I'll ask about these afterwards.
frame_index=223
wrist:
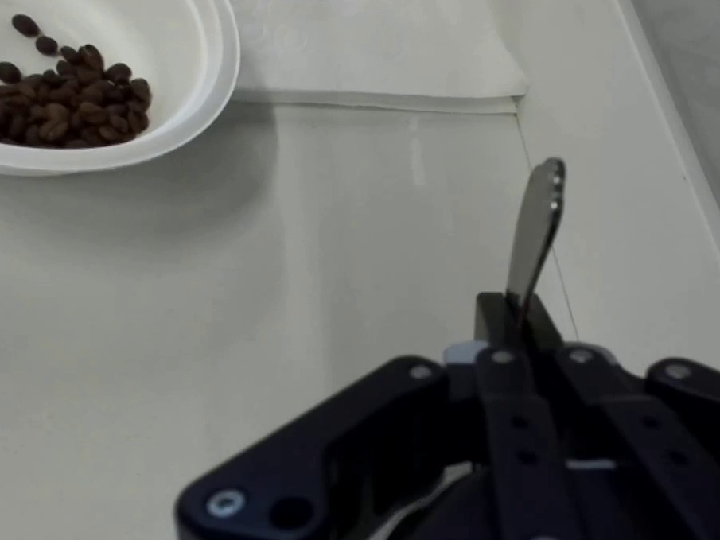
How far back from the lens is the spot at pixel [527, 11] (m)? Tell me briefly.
Depth: 0.439 m.
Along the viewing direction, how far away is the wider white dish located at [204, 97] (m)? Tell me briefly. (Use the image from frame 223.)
0.228 m, roughly.
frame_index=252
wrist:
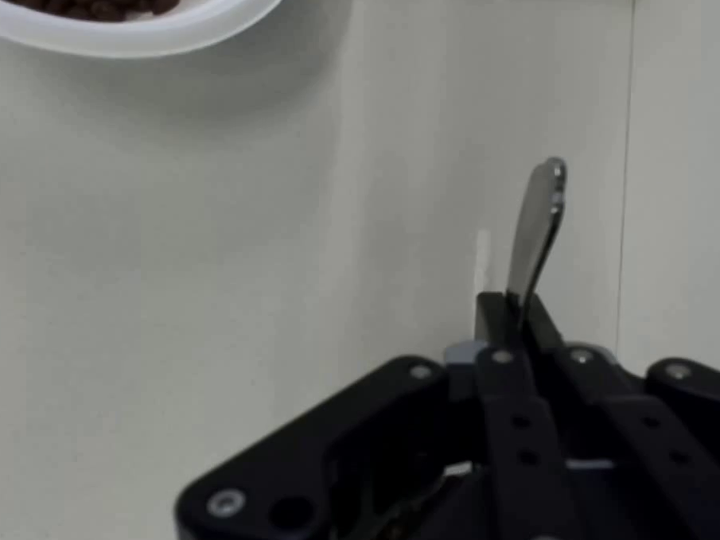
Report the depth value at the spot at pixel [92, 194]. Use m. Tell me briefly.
Somewhere near 0.205 m.
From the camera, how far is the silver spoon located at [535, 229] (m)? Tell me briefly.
Estimated at 0.148 m.
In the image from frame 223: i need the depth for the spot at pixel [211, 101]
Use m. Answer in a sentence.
That's 0.227 m.
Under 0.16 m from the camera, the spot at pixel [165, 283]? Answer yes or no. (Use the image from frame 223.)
no
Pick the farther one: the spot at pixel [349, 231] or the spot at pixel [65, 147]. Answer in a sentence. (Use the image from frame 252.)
That's the spot at pixel [349, 231].
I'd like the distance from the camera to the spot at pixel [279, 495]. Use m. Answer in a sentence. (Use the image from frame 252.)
The spot at pixel [279, 495] sits about 0.088 m away.
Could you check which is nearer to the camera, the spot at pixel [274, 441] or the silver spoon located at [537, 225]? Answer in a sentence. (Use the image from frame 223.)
The spot at pixel [274, 441] is closer to the camera.
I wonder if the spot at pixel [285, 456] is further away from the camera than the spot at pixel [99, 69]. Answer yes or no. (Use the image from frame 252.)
no
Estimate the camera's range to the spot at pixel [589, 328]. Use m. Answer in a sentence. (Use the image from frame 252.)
The spot at pixel [589, 328] sits about 0.333 m away.
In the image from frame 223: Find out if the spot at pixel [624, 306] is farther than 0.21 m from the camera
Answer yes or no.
yes
